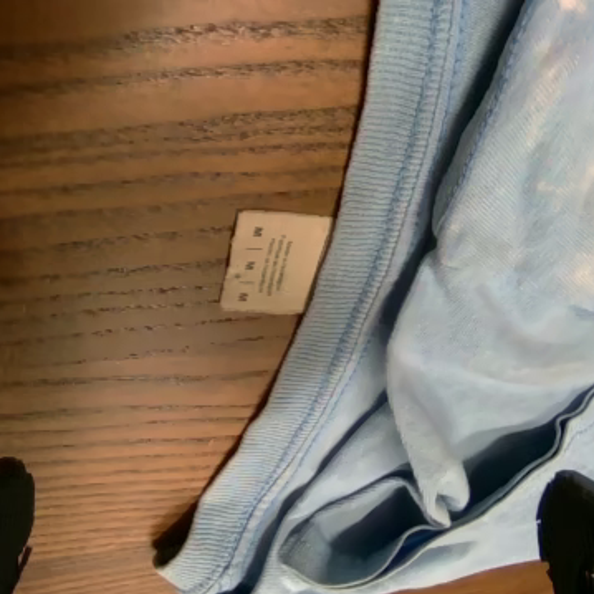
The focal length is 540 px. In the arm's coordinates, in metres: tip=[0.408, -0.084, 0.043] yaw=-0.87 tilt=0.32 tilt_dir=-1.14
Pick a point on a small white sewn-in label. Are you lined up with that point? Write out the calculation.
Small white sewn-in label: pixel (275, 262)
Where the gripper would land: (224, 330)
Error right in the image ≈ 0.014 m
Error up in the image ≈ 0.018 m
Image right, in the arm's axes = (cos(yaw), sin(yaw)) = (cos(-0.87), sin(-0.87)) = (0.645, -0.764)
Image up, in the arm's axes = (-sin(yaw), cos(yaw)) = (0.764, 0.645)
Move = error right · image right + error up · image up = 0.014 · (0.645, -0.764) + 0.018 · (0.764, 0.645) = (0.023, 0.001) m
New position = tip + move = (0.408, -0.084) + (0.023, 0.001) = (0.431, -0.083) m
Length of the move = √(0.023² + 0.001²) = 0.023 m
Lined up (within 0.02 m)? 0.023 ≥ 0.02, so no
